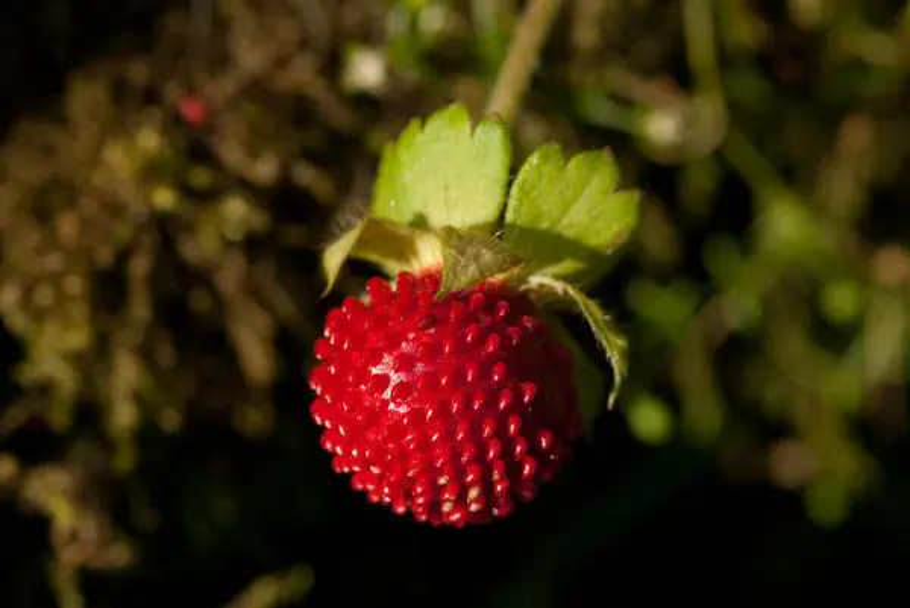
(1) Does the width of the mock strawberry fruit @ (470,320) exceed 3 cm?
Solution: No.
(2) Before I do anything, I need to know how wide the red berry @ (443,398) is. Answer in cm.
Solution: 1.2 cm.
(3) What's the length of the vector from the mock strawberry fruit @ (470,320) to the green leaf @ (569,213) (cm)?
Solution: 0.7 cm.
(4) What is the distance between the camera and the green leaf @ (569,213) (cm)?
Solution: 7.3 cm.
